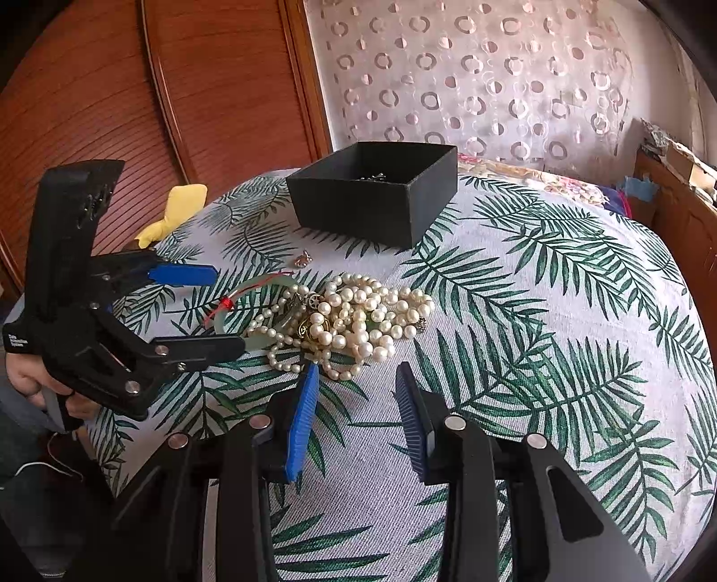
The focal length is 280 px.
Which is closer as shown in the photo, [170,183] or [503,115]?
[170,183]

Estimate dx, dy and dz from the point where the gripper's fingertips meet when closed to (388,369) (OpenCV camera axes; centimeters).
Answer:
(1.6, 0.0, 1.6)

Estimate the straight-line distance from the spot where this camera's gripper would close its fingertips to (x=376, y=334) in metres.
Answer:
0.03

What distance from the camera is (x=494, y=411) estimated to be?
11.6cm

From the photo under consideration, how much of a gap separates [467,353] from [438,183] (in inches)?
6.00

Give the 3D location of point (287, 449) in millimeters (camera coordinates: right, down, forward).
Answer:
(-20, 41, 67)

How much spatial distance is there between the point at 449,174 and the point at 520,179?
1.04 m

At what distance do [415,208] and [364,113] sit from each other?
219.5 centimetres

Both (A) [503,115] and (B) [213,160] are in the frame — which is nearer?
(B) [213,160]

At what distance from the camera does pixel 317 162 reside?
26.2 cm

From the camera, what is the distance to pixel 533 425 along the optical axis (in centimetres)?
10.5

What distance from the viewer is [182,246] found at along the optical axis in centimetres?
31.6

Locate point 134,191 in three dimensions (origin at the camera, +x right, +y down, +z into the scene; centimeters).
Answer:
(-71.2, -35.5, 61.4)

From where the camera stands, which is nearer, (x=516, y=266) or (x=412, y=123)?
(x=516, y=266)

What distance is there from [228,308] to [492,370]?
18.6 centimetres

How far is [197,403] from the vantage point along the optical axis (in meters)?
0.14

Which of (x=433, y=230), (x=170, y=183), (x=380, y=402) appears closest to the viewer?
(x=380, y=402)

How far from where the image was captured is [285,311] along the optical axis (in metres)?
0.18

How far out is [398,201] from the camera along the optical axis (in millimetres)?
188

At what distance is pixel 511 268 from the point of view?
0.18m

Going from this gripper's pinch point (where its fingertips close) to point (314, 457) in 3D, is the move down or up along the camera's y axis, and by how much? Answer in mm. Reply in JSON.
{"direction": "down", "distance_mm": 37}

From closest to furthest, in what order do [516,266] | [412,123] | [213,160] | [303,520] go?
1. [303,520]
2. [516,266]
3. [213,160]
4. [412,123]

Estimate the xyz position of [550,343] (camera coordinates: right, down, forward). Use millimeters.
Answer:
(115, 25, 134)

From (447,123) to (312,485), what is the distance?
2.17m

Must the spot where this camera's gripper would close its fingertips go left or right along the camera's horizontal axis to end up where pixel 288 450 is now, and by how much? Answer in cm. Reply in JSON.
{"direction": "left", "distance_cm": 2.0}

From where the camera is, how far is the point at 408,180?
288 mm

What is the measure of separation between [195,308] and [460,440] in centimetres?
22.5
